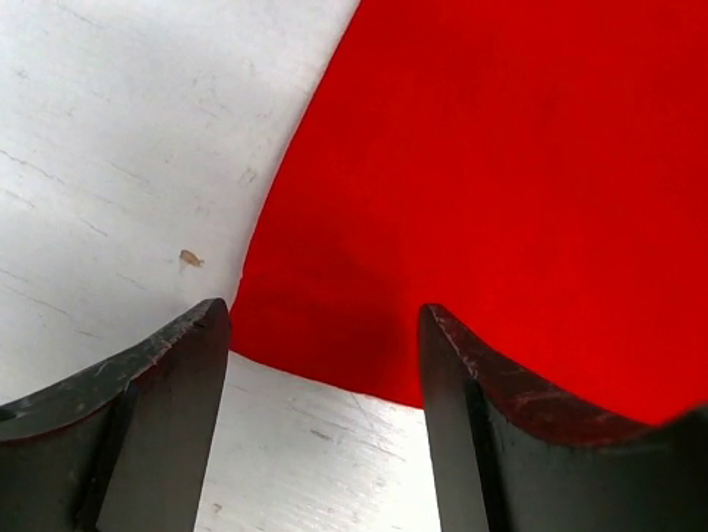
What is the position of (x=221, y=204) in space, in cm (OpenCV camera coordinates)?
(-3.8, -1.8, 16.5)

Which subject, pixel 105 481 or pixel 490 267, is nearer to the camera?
pixel 105 481

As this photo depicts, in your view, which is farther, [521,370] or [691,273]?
[691,273]

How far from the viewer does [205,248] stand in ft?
0.547

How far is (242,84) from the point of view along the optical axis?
15.8 centimetres

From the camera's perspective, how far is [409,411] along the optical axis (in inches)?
7.12

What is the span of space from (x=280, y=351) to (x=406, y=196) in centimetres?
5.9

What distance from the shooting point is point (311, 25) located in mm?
157

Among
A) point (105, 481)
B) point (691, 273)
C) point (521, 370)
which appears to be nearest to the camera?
point (105, 481)

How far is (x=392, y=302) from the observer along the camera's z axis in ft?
0.570

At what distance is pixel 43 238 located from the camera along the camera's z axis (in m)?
0.163

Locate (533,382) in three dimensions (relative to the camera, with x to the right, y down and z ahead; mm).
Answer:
(28, 18, 93)

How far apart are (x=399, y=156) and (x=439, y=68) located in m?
0.027

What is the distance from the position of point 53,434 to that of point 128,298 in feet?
0.354

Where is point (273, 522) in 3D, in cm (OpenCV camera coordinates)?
(-2.6, 8.1, 18.5)

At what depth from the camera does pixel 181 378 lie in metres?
0.109

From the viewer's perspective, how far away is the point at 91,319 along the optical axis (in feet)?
0.553

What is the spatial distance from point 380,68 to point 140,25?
67 millimetres

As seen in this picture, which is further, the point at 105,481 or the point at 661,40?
the point at 661,40

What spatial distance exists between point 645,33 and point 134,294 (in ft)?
0.540

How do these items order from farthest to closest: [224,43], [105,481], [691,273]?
1. [691,273]
2. [224,43]
3. [105,481]

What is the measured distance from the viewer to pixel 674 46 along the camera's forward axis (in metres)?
0.164

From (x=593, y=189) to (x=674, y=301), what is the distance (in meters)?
0.045
